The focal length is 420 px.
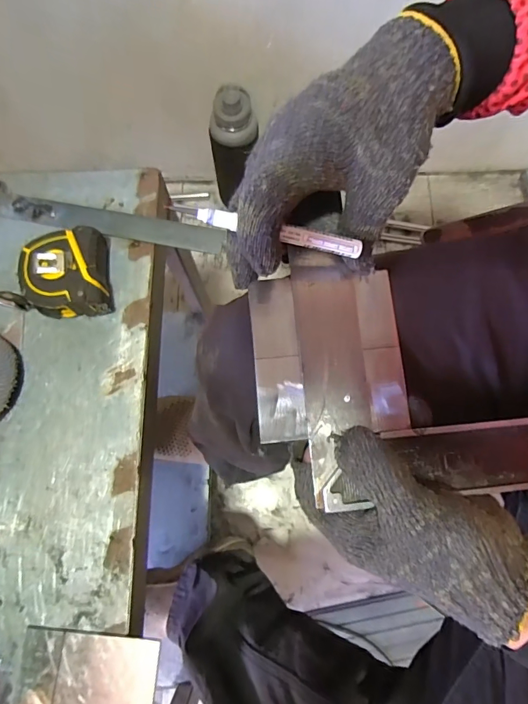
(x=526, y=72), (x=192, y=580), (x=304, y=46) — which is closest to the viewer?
(x=526, y=72)

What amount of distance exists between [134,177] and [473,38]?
29.5cm

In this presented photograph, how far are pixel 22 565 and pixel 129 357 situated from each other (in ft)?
0.586

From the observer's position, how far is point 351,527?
0.256m

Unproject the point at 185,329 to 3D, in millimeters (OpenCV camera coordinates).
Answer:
(-149, -44, 791)

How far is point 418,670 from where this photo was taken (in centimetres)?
36.5

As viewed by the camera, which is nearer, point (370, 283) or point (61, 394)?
point (370, 283)

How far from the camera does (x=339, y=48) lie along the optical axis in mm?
715

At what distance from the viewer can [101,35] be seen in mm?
673

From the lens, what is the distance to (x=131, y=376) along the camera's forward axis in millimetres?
354

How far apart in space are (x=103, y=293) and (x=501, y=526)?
0.327 metres

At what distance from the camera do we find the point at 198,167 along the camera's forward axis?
0.980 meters

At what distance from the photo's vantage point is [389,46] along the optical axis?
234 mm

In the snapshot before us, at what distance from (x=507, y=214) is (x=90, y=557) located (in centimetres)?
44.1

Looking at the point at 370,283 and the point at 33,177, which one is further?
the point at 33,177

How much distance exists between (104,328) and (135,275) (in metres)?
0.055

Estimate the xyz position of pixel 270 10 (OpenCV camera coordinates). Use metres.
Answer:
(0.011, -0.538, 0.654)

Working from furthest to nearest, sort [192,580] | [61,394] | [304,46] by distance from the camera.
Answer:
[304,46] > [192,580] > [61,394]

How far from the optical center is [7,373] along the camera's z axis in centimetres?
34.2

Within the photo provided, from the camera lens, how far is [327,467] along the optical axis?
0.267 metres

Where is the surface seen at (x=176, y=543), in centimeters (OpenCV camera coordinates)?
(-14.7, 32.0, 69.3)

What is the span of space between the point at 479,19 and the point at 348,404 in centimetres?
23.6

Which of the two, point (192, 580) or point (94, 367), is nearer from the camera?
point (94, 367)
